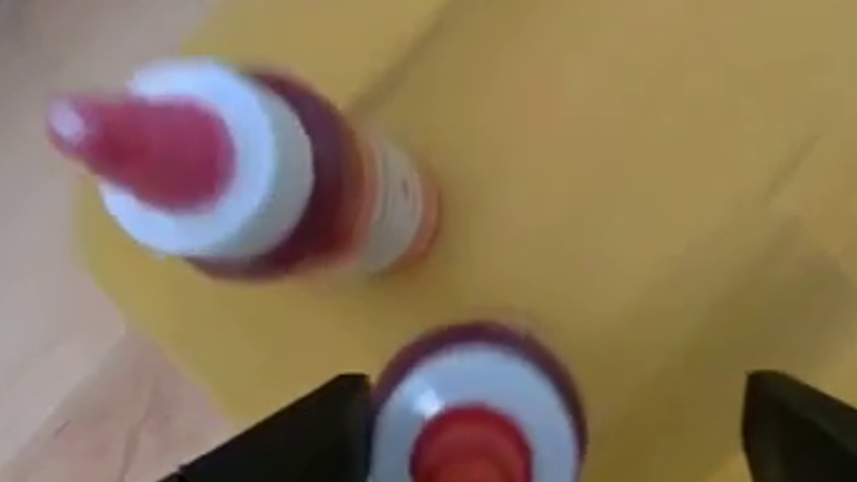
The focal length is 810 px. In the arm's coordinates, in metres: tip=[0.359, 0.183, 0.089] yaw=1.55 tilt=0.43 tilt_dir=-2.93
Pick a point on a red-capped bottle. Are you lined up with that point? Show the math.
Red-capped bottle: pixel (473, 443)
Where the gripper would land: (565, 414)
Error right in the image ≈ -0.011 m
Error up in the image ≈ -0.002 m
Image right, in the arm's axes = (cos(yaw), sin(yaw)) = (cos(1.55), sin(1.55)) = (0.021, 1.000)
Image up, in the arm's axes = (-sin(yaw), cos(yaw)) = (-1.000, 0.021)
Move = error right · image right + error up · image up = -0.011 · (0.021, 1.000) + (-0.002) · (-1.000, 0.021) = (0.002, -0.011) m
New position = tip + move = (0.359, 0.183) + (0.002, -0.011) = (0.361, 0.172) m
Distance to move = √(0.002² + (-0.011)²) = 0.011 m
Lined up (within 0.02 m)? 0.011 < 0.02, so yes
